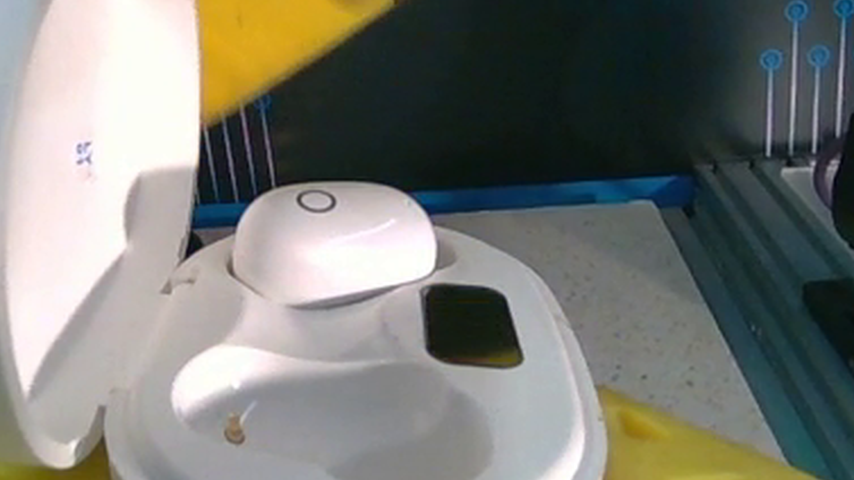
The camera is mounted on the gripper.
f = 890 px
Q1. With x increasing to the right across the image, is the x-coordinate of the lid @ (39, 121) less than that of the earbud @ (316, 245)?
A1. Yes

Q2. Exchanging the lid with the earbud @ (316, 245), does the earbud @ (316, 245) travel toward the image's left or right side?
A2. Left

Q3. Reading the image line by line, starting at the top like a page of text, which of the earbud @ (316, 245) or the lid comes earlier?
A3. The lid

